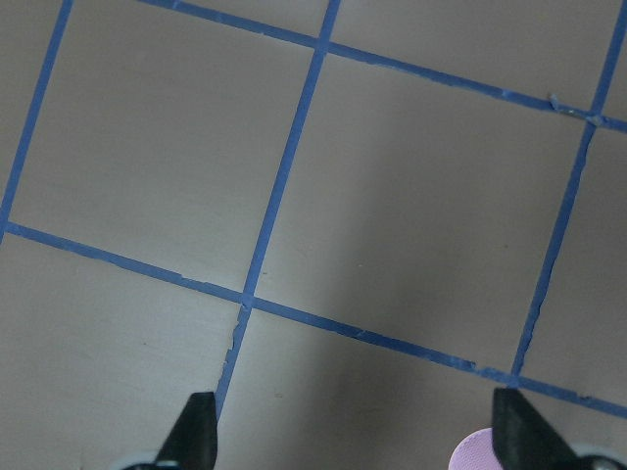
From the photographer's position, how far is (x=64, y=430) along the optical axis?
41.4cm

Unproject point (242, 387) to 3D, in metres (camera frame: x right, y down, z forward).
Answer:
(-0.066, 0.135, 0.406)

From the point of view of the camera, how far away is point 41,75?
422mm

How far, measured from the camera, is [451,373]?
397mm

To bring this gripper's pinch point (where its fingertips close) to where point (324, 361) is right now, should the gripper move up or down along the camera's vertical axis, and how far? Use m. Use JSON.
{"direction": "down", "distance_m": 0.053}

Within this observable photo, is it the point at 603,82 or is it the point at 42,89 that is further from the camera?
the point at 42,89

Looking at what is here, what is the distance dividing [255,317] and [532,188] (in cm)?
26.9

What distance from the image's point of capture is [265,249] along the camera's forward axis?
0.407 m

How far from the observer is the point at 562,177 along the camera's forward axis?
0.395 m

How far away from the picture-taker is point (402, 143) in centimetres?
40.3

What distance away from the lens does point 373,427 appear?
1.312 feet

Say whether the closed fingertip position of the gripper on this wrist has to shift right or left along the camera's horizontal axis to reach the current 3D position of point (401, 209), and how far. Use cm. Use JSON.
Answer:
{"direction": "right", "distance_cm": 6.3}

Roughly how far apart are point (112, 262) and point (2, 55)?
0.224 metres

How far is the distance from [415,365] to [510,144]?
211mm

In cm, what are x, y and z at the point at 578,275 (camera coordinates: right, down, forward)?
(22.7, 3.4, 39.3)

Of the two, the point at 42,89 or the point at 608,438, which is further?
the point at 42,89

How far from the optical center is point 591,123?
0.394m

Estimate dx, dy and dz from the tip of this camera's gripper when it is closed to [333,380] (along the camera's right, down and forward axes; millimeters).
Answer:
(3, 70, 242)

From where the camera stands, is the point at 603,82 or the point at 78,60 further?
the point at 78,60

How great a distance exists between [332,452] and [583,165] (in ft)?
1.095

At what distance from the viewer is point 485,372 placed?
0.395m

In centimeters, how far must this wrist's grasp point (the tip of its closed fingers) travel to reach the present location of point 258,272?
25.7

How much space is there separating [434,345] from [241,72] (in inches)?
11.74

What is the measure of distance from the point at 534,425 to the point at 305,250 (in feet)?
0.972

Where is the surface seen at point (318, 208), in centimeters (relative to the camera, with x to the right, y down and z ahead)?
(0.2, -2.6, 40.6)
